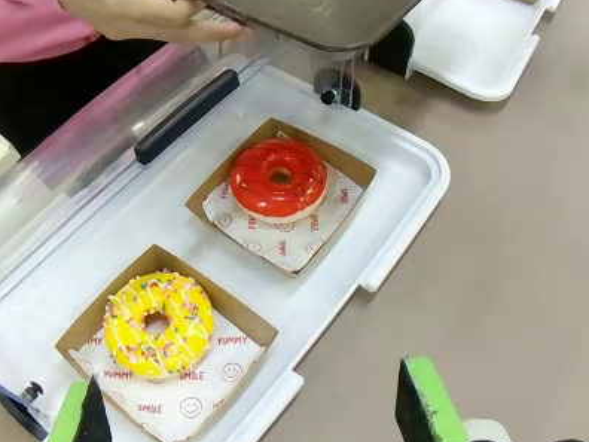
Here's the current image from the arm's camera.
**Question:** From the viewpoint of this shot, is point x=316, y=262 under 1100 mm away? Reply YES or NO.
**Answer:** YES

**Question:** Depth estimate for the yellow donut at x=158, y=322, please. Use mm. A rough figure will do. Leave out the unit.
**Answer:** 436

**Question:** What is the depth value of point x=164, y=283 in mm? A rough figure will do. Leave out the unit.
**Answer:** 445

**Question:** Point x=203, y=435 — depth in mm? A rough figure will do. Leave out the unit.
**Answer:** 399

